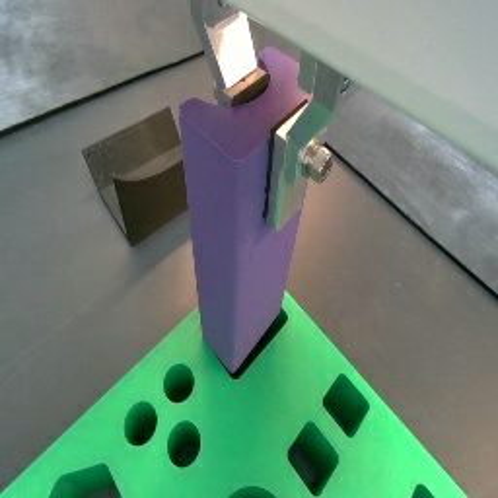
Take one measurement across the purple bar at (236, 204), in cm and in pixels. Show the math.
Physical span ≈ 14.4 cm
Endpoints: (226, 366), (243, 106)
Span in the image = √((243 − 226)² + (366 − 106)²) = 261 px
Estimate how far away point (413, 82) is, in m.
0.061
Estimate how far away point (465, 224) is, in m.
0.351
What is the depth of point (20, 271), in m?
0.310
